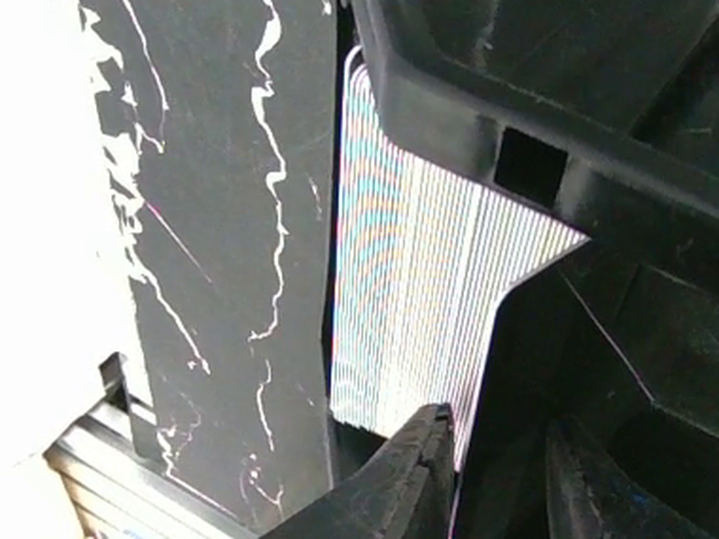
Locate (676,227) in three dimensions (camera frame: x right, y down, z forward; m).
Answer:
(0.033, -0.004, 0.081)

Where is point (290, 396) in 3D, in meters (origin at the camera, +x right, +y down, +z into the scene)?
(-0.022, 0.044, 0.287)

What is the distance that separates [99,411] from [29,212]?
0.456 ft

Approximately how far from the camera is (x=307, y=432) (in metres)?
0.296

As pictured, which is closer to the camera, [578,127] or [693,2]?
[578,127]

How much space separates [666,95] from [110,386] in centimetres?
41.7

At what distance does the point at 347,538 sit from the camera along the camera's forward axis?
87mm

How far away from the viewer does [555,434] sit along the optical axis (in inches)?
5.03

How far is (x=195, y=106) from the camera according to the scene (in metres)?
0.226

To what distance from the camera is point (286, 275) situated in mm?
247

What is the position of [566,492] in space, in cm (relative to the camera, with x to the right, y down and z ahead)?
(2.6, 2.9, 10.0)

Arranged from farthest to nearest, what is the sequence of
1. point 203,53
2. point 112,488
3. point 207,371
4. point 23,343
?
point 112,488 → point 23,343 → point 207,371 → point 203,53

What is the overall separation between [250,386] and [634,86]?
22.6cm

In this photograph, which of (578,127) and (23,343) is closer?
(578,127)

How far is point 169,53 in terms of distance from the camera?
0.220 metres

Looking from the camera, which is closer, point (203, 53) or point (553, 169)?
point (553, 169)

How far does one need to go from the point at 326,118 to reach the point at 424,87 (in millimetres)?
115

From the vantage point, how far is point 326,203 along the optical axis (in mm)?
218

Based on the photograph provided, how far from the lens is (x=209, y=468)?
0.359 meters

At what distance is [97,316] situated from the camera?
42.8 centimetres

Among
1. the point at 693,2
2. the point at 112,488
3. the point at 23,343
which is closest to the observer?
the point at 693,2

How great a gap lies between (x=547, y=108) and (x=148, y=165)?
0.607 feet
